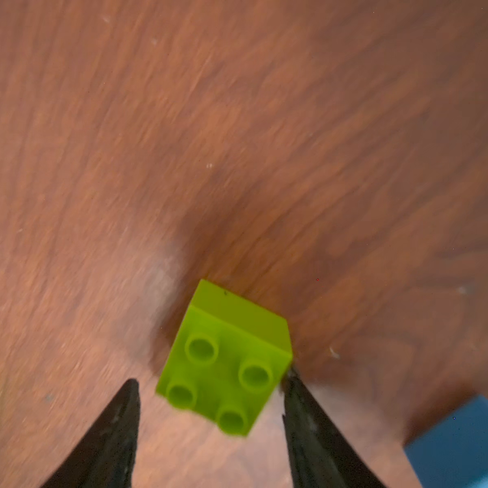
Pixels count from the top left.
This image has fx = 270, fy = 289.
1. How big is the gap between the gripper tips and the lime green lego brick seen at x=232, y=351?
Around 0.030 meters, I'd say.
